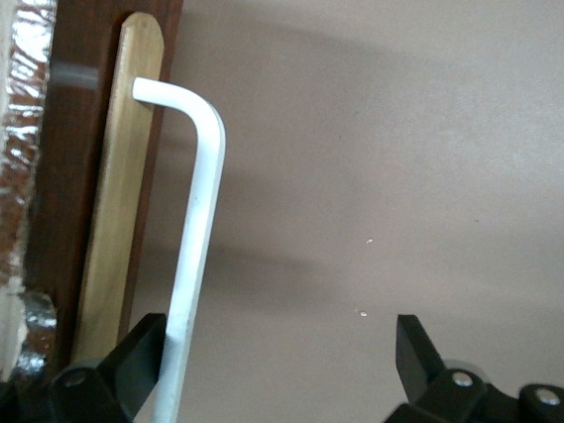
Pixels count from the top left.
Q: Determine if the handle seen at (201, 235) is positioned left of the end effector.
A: Yes.
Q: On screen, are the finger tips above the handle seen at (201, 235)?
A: No.
